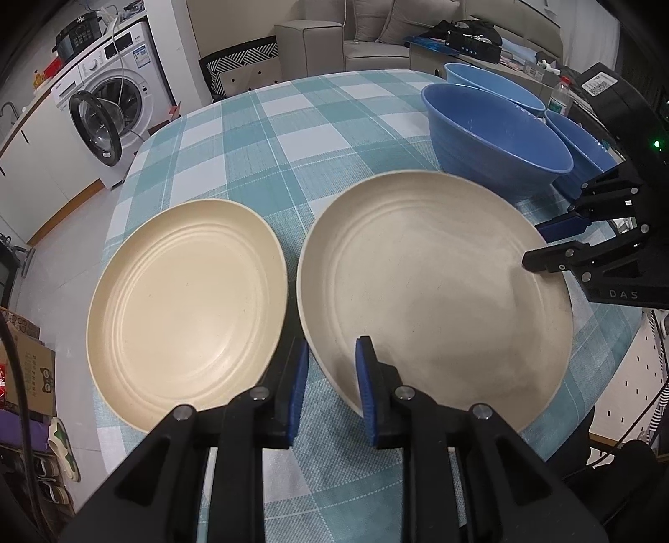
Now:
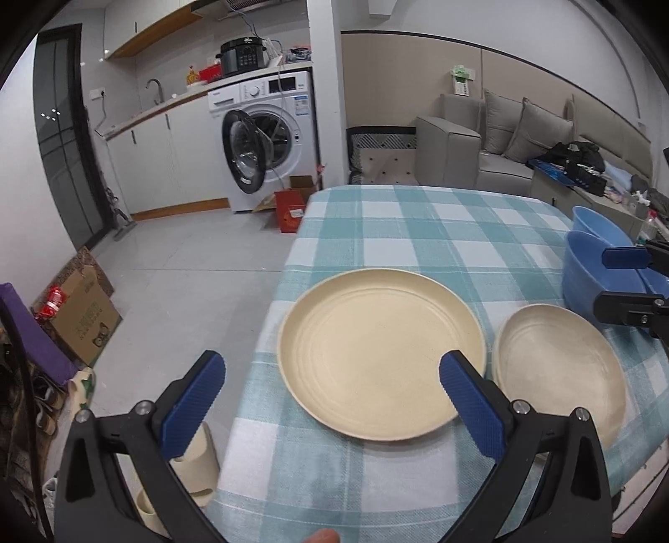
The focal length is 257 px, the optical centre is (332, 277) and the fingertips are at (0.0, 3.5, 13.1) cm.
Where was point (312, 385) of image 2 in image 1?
[126, 375]
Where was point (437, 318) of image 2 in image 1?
[236, 243]
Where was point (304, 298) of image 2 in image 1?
[101, 280]
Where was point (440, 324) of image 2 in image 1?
[239, 249]
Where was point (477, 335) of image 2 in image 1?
[275, 248]
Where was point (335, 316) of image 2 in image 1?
[134, 287]
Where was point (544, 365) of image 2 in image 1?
[410, 259]
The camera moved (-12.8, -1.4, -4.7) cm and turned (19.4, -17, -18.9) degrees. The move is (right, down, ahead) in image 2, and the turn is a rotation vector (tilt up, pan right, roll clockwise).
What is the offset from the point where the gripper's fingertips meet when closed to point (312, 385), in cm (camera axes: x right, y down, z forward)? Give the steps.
Same point in image 1: (126, 375)
Lens distortion: too large to triangulate
Estimated depth ≈ 21.0 cm
Right of the camera ≈ -1.7 cm
Down from the camera ≈ 9.4 cm
From the fingertips = (right, down, depth) - fingertips = (-1.7, 9.4, 21.0) - (0.0, 3.5, 13.1) = (-1.7, 5.9, 7.9) cm
If I closed now, would that point be between the fingertips? no
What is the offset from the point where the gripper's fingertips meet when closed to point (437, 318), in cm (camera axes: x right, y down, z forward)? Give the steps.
Same point in image 1: (236, 243)
Lens distortion: too large to triangulate
Estimated depth ≈ 25.7 cm
Right of the camera ≈ 11.3 cm
Down from the camera ≈ 4.4 cm
From the fingertips = (right, down, depth) - fingertips = (11.3, 4.4, 25.7) - (0.0, 3.5, 13.1) = (11.3, 0.9, 12.6) cm
If I closed now, would that point be between the fingertips? no
